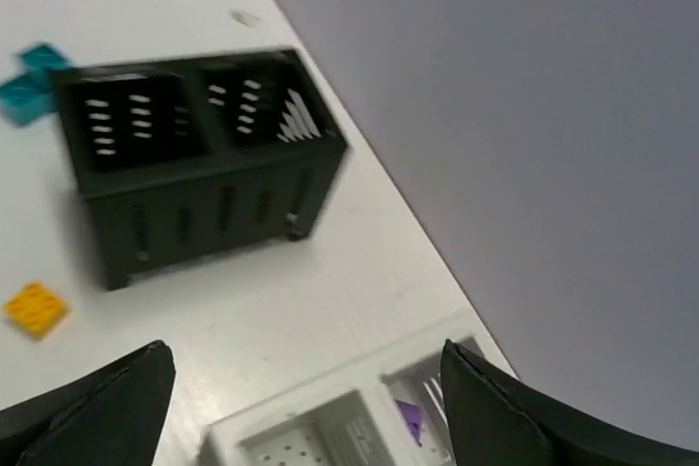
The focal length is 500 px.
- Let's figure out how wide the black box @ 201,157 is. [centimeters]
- About 18.4 cm.
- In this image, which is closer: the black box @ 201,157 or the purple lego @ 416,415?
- The black box.
